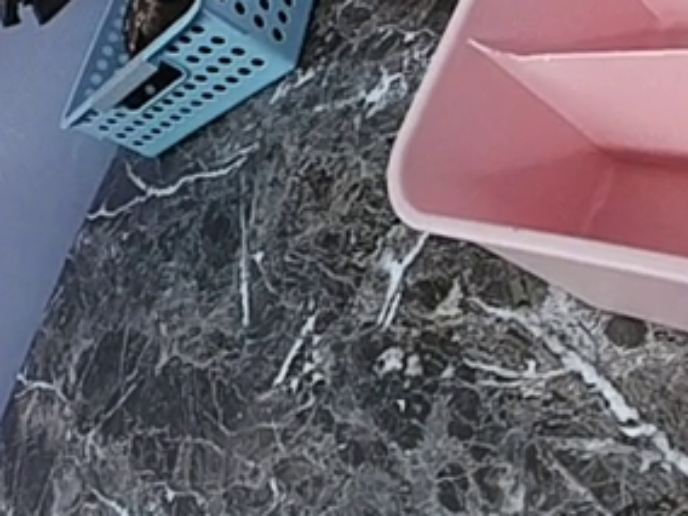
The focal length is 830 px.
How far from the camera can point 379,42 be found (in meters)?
0.457

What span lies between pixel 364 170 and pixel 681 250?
19.6 cm

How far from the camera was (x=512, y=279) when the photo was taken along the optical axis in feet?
1.000

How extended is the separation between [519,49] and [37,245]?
24.77 inches

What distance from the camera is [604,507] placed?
23.3 centimetres

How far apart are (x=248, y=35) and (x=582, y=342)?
314 mm

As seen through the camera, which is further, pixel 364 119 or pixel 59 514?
pixel 59 514

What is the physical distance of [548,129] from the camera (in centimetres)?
26.5

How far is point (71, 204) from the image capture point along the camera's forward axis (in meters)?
0.789

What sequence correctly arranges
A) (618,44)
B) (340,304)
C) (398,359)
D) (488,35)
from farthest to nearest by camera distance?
(340,304) > (398,359) > (618,44) > (488,35)

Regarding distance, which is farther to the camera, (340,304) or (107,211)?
(107,211)

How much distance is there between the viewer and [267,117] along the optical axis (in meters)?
0.526

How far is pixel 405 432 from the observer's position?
0.313m

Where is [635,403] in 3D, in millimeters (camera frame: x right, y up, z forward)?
(90, -44, 241)

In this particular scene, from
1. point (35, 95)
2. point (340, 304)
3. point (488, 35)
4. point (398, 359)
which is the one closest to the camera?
point (488, 35)

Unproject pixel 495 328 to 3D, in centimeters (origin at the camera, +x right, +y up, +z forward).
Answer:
(5.6, -2.6, 30.1)

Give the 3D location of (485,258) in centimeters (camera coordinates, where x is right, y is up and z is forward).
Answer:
(5.5, 0.0, 32.0)

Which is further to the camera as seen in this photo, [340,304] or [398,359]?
[340,304]

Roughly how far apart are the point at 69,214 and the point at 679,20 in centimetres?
64.4

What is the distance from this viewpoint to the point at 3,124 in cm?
74.2

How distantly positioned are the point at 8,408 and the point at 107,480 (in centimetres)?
27.3

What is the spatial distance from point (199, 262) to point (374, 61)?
16.7 centimetres

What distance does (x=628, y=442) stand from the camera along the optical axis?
0.777ft
